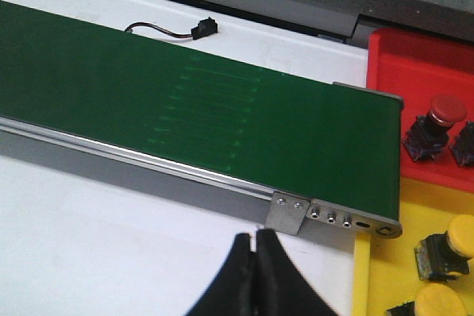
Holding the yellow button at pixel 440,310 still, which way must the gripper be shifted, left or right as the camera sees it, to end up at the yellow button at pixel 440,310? right
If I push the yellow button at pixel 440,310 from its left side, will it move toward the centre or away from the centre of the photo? away from the centre
